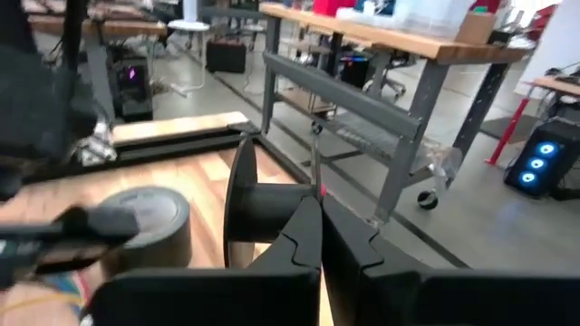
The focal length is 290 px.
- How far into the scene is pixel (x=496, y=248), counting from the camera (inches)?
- The camera is 62 in from pixel (x=496, y=248).
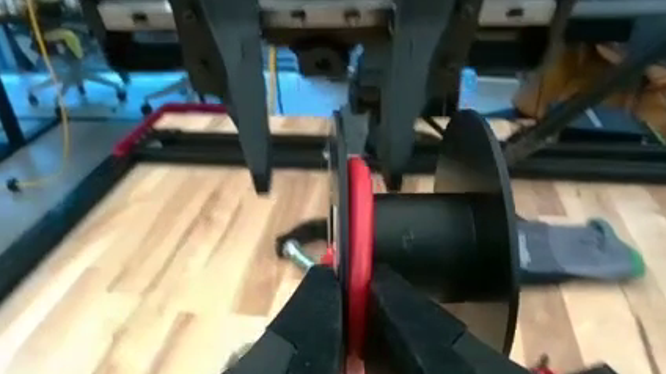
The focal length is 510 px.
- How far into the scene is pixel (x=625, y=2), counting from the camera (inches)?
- The camera is 35 in from pixel (x=625, y=2).
